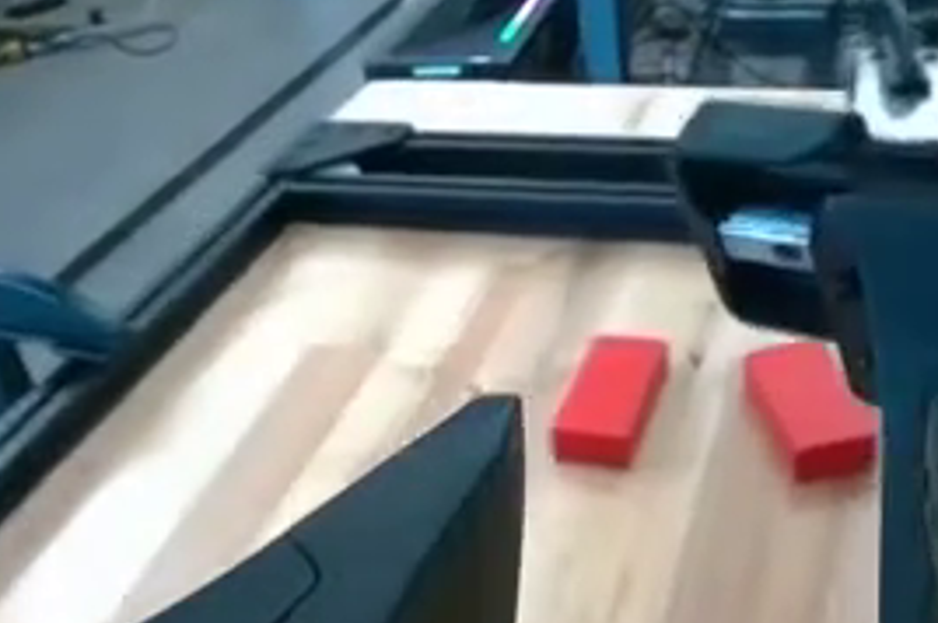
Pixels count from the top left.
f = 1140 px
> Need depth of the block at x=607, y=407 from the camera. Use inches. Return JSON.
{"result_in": 16.2}
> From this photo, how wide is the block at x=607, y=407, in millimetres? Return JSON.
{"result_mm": 33}
